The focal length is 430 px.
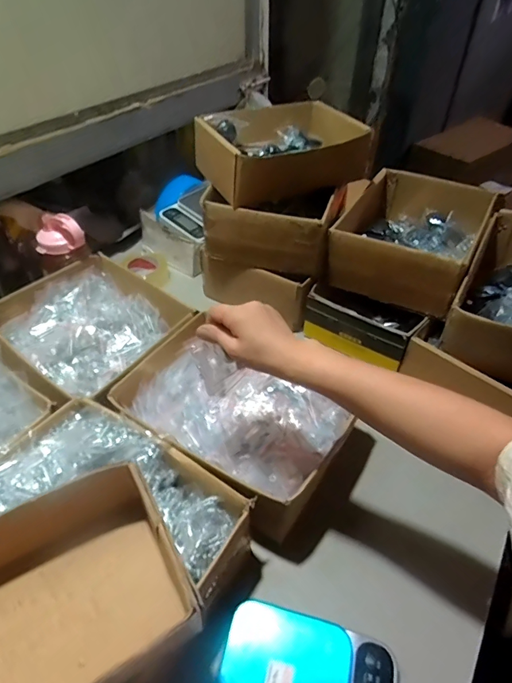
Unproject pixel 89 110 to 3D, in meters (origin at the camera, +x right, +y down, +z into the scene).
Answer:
(-0.343, -0.477, 0.893)

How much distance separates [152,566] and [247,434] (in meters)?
0.242

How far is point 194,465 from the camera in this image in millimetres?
566

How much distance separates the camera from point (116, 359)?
2.701 feet

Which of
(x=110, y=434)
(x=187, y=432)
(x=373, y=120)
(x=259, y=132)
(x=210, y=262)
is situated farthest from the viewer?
(x=373, y=120)

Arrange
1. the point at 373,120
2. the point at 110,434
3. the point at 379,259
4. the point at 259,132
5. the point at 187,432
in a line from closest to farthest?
1. the point at 110,434
2. the point at 187,432
3. the point at 379,259
4. the point at 259,132
5. the point at 373,120

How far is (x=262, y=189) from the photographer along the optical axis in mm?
802

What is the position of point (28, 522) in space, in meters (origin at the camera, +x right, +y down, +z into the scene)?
(-0.225, 0.179, 0.428)

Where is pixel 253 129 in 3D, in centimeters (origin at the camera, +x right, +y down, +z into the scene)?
(-0.6, -52.7, 107.8)

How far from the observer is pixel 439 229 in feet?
3.112

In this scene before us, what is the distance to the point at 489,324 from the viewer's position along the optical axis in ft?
2.121

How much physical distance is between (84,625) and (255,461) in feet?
0.914

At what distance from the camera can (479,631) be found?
0.533 meters

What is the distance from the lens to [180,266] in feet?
3.527

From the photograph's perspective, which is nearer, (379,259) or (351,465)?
(351,465)

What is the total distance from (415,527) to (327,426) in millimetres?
188

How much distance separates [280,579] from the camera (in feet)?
1.931

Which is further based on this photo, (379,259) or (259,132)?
(259,132)

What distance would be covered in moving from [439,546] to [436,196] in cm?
73.8

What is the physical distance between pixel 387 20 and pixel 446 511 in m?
2.229

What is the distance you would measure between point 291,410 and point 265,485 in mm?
127

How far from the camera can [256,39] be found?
1.261m

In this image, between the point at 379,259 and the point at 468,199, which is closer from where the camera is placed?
the point at 379,259
